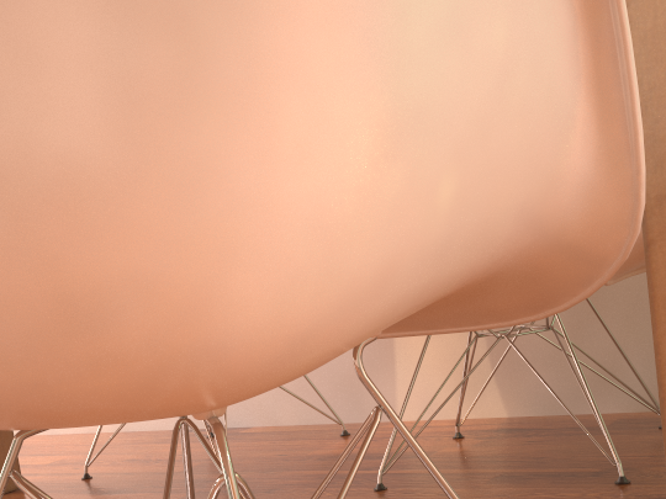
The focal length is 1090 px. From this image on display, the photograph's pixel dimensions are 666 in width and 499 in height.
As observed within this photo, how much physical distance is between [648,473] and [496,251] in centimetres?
135

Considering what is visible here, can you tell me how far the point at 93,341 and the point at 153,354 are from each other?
0.03 meters

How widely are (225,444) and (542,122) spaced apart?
0.31 metres

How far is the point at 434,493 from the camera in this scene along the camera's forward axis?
207 centimetres

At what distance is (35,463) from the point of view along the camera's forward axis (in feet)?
10.1

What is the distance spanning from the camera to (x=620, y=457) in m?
2.15

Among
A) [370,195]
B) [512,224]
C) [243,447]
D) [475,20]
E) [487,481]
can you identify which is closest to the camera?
[370,195]

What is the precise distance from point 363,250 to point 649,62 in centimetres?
34

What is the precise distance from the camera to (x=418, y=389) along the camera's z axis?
2906 millimetres

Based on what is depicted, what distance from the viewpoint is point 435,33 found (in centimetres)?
63

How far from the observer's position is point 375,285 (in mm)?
649

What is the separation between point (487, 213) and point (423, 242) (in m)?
0.09

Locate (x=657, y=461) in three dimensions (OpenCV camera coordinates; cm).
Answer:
(63, 41, 208)

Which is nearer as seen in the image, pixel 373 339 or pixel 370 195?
pixel 370 195

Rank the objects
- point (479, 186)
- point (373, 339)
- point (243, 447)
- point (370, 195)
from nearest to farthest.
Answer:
point (370, 195), point (479, 186), point (373, 339), point (243, 447)

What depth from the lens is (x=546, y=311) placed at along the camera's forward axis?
36.2 inches

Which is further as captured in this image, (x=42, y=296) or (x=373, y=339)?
(x=373, y=339)

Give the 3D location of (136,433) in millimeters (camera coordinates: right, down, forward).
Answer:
(-627, 582, 3408)

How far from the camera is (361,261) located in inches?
24.6

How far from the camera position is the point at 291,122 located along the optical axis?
1.87 ft

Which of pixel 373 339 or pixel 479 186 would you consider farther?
pixel 373 339

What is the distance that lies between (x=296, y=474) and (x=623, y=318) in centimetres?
87

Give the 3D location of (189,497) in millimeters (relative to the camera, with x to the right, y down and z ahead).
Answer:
(-135, 232, 1001)
